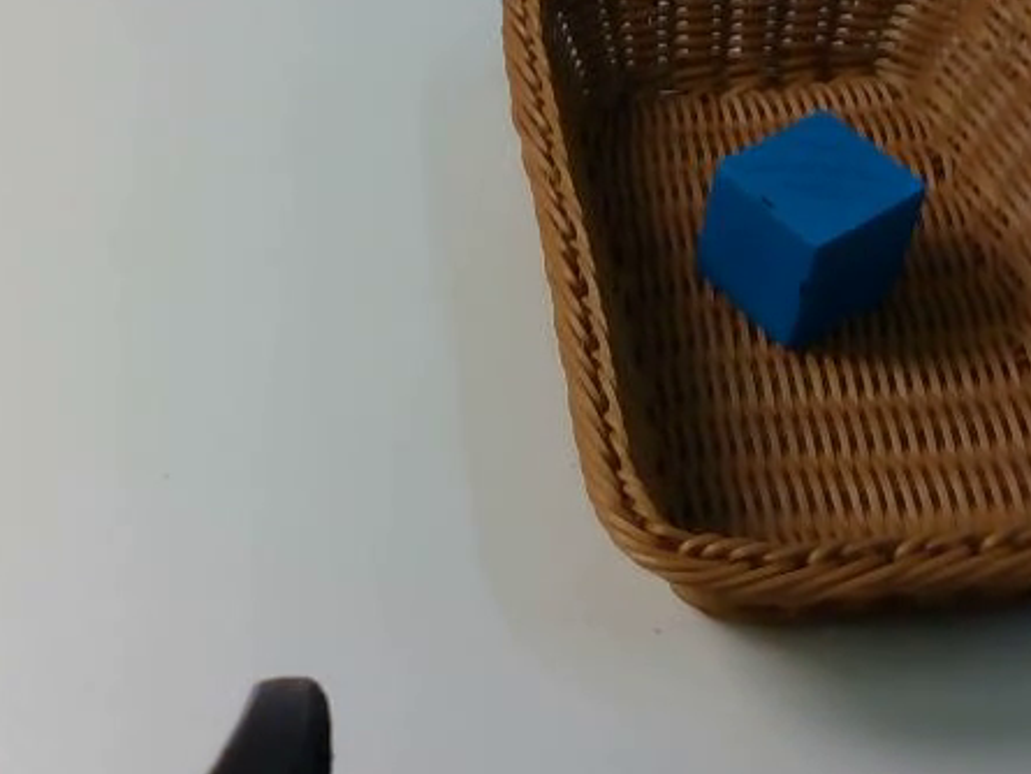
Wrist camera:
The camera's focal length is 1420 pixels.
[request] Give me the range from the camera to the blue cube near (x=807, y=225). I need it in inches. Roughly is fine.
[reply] 19
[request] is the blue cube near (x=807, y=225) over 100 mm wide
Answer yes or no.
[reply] No.
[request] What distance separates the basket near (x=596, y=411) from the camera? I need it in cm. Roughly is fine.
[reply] 43
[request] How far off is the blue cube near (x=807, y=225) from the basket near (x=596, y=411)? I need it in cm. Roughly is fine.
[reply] 11
